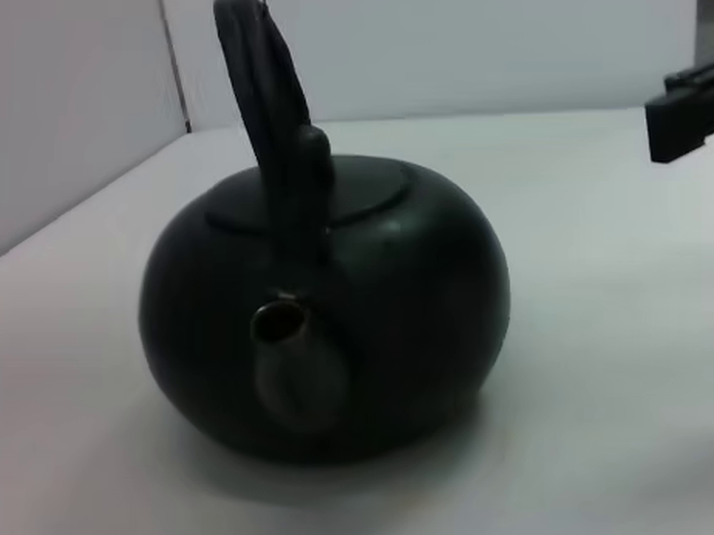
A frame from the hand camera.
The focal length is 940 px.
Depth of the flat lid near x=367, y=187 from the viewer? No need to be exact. Roughly 0.32 m from the viewpoint.
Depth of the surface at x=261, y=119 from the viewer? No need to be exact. Roughly 0.31 m from the viewpoint.
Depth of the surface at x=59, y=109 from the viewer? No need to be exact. Roughly 0.62 m from the viewpoint.
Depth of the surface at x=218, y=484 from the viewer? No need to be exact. Roughly 0.33 m from the viewpoint.
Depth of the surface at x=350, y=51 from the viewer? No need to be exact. Roughly 0.73 m from the viewpoint.
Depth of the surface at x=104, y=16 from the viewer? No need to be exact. Roughly 0.67 m from the viewpoint.
